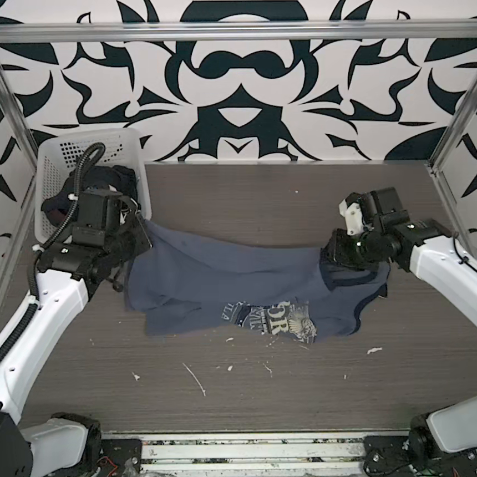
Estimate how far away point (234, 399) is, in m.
0.826
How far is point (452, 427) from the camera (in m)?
0.609
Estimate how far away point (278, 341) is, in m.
0.900
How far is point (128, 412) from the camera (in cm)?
81.6
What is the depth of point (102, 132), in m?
1.180
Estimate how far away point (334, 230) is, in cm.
79.0
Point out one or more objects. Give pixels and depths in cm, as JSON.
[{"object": "white plastic laundry basket", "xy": [57, 157], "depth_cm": 117.0}, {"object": "dark navy tank top", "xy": [121, 180], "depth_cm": 106.5}]
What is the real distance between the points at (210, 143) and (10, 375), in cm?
89.6
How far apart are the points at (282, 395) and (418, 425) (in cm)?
25.2
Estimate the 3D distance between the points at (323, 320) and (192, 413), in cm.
32.9
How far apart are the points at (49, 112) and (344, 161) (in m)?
0.860
